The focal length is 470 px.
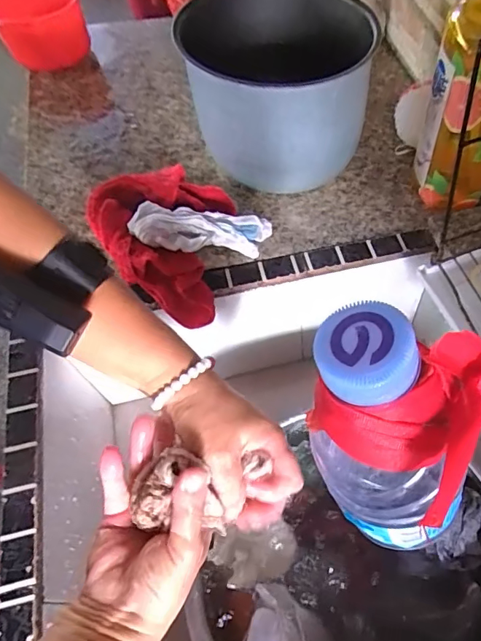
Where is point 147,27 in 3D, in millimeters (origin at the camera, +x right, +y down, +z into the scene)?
(-148, -504, 934)

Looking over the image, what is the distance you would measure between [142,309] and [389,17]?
75.4cm

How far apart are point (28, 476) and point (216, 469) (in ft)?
0.769

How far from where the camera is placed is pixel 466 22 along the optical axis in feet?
1.635

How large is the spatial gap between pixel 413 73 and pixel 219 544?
777 mm

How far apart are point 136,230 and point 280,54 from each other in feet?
1.082

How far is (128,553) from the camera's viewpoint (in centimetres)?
32.9

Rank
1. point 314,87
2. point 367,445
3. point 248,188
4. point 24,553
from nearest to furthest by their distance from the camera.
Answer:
point 367,445, point 24,553, point 314,87, point 248,188

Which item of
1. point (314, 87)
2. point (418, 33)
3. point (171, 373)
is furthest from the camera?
point (418, 33)

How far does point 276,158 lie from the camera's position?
1.962 feet

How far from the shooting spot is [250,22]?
689 millimetres

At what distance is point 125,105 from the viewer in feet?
2.647

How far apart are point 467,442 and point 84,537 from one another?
488 millimetres

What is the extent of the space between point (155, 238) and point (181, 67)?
39.8cm

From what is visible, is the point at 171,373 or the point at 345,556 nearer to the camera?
the point at 171,373

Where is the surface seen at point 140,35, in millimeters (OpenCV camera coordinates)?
(-160, -487, 929)

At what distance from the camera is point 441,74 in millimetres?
508

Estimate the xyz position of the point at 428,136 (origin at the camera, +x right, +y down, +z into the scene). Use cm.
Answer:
(22.9, -21.6, 56.1)

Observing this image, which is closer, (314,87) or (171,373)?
(171,373)

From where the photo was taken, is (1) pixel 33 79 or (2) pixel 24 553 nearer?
(2) pixel 24 553

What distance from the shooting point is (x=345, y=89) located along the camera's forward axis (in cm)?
52.1

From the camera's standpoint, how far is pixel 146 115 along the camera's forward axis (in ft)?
2.577

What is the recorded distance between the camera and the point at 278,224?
0.632 m
